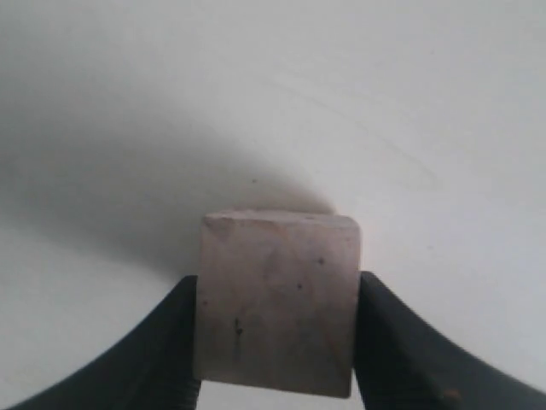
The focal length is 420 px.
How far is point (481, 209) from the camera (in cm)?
13.9
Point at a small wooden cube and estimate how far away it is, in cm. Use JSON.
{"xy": [279, 279], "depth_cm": 9.7}
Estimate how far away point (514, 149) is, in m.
0.138
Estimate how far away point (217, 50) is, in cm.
14.8
